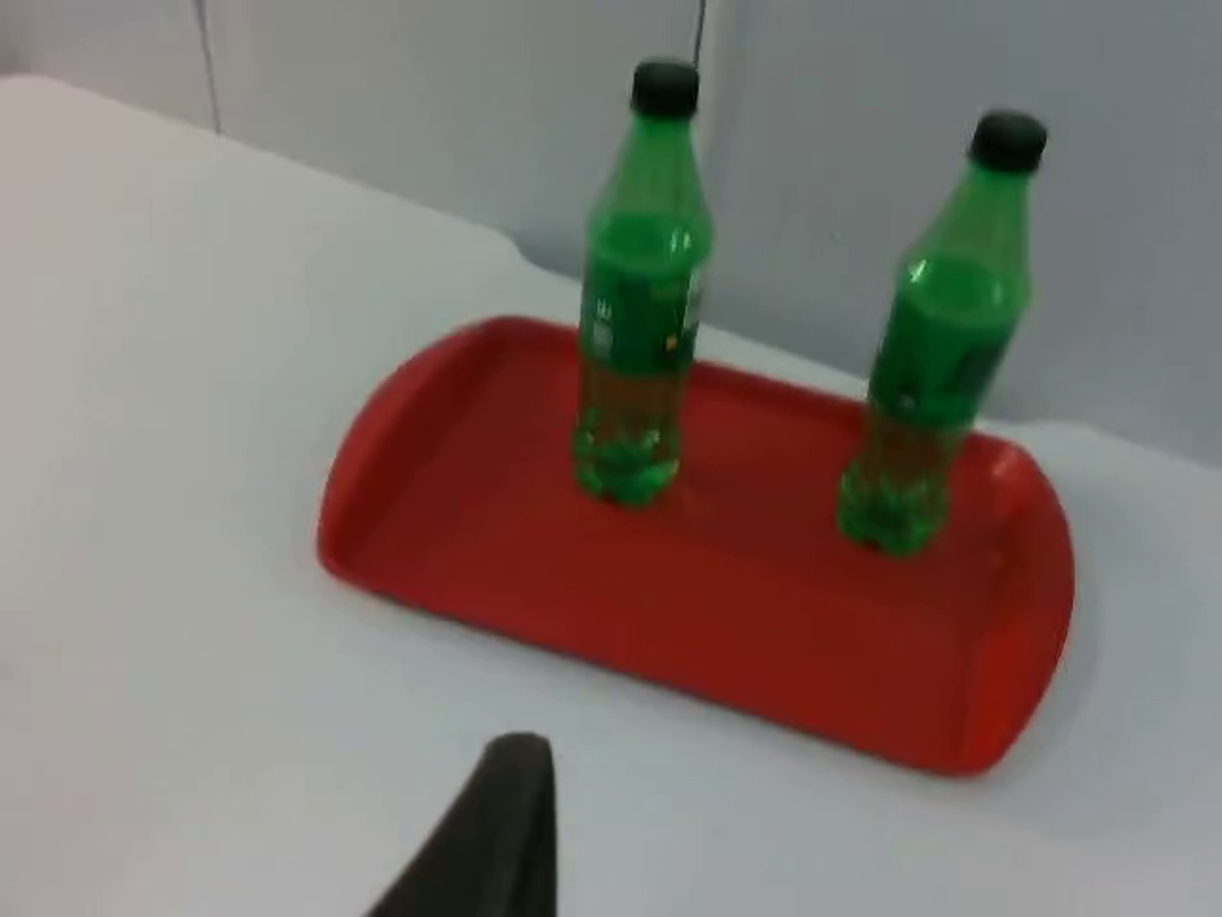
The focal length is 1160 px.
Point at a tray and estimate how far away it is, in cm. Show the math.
Location: (726, 595)
Endpoints: (361, 412), (1065, 638)
Size in the image = sqrt((1065 - 361)^2 + (638 - 412)^2) = 739 px
Physical size: about 39.0 cm
Distance from the camera = focal length * physical size / size in the image = 1160 * 39.0 / 739 = 61.2 cm
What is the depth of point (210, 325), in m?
0.762
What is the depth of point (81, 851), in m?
0.472
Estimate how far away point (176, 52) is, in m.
0.920
